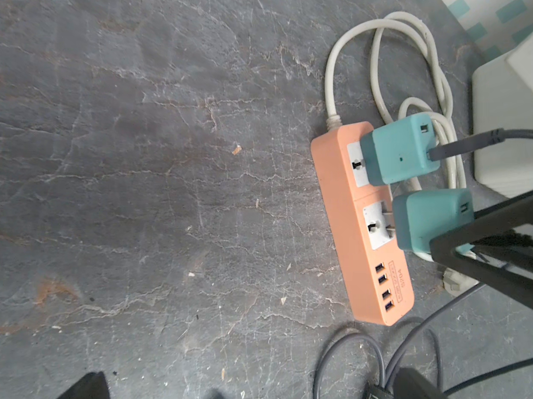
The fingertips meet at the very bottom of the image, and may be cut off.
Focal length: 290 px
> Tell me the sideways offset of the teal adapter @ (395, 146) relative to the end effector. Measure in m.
Right 0.110 metres
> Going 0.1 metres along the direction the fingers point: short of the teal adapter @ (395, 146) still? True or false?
True
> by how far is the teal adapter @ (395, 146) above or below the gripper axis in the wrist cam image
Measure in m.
Up 0.043 metres
